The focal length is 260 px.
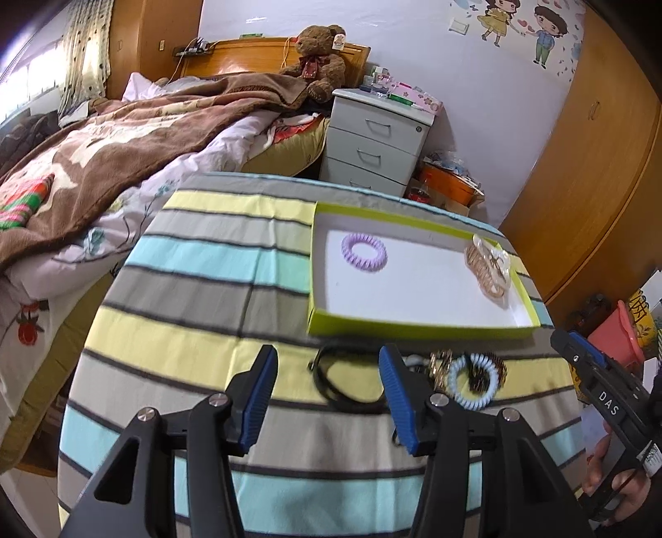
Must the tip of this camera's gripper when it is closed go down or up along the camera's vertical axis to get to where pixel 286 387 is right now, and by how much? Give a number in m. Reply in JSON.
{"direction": "down", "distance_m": 0.041}

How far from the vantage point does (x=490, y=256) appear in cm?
29.1

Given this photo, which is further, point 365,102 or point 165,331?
point 365,102

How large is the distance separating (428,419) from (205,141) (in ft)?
2.380

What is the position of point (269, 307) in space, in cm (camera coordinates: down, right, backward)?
(1.9, -5.0, -21.7)

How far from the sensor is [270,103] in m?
0.713

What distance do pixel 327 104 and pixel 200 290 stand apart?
41.11 inches

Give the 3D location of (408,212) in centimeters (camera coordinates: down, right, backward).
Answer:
(-11.0, 12.4, -36.5)

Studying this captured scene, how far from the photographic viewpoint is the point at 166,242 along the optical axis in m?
0.242

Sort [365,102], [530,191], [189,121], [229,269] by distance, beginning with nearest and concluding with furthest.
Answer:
[229,269]
[189,121]
[365,102]
[530,191]

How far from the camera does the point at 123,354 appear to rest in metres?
0.156

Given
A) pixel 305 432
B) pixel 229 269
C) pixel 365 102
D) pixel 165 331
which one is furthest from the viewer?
pixel 365 102

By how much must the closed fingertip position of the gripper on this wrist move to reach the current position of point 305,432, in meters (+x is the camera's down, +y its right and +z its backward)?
(0.069, -0.015, -0.027)

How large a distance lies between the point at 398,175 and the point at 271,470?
1044 millimetres

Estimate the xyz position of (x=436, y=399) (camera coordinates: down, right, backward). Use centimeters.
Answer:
(4.0, 3.8, -7.6)

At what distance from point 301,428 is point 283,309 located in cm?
10.2

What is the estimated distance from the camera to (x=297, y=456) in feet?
0.475

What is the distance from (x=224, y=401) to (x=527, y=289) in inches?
17.20

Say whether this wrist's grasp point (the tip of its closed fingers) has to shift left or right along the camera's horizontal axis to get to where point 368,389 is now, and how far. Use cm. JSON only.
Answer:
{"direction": "right", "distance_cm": 3.2}

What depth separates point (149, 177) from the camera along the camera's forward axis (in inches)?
16.24

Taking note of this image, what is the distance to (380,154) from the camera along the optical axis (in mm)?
912

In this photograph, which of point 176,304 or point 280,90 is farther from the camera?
point 280,90

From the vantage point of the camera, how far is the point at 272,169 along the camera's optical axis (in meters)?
0.786

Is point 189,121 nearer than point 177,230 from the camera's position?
No

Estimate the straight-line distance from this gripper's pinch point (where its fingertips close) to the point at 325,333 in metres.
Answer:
0.074

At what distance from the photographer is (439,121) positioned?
1.056 m

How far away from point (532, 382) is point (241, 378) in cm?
31.1
